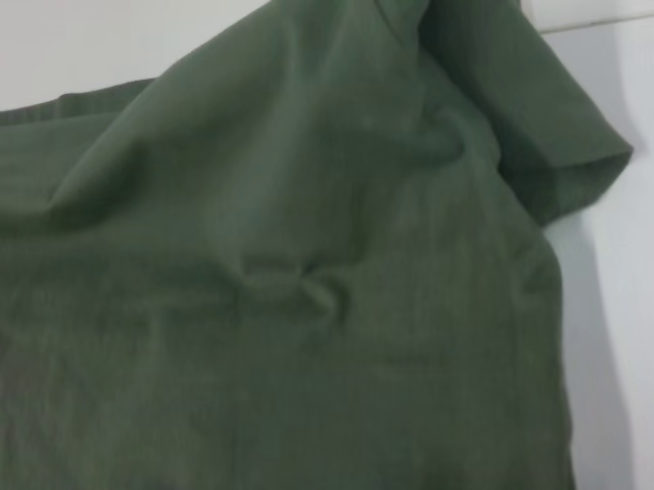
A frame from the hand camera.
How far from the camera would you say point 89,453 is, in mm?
254mm
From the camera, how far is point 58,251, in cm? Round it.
31cm
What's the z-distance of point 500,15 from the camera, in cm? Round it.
21cm
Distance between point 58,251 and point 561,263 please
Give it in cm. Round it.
23cm
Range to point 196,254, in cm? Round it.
28cm
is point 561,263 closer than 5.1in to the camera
no
